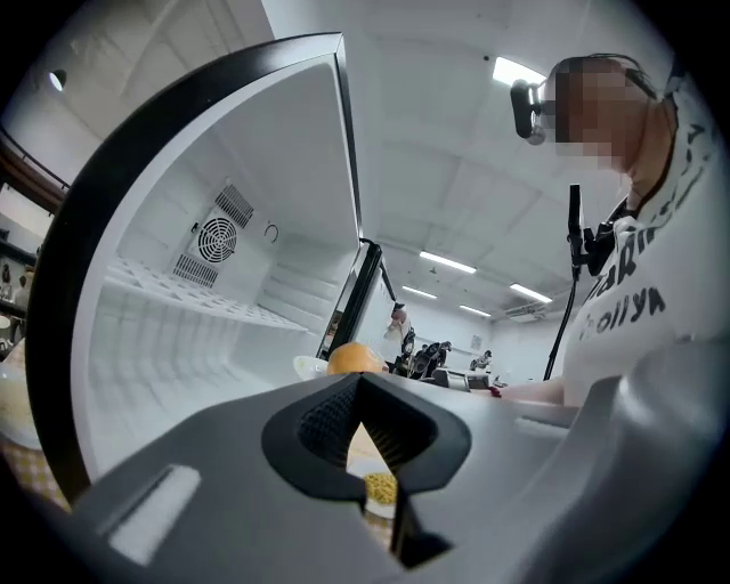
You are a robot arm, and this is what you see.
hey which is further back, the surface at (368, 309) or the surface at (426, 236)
The surface at (426, 236).
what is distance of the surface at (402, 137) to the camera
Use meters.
2.02 m.
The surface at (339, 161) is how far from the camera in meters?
0.20 m.
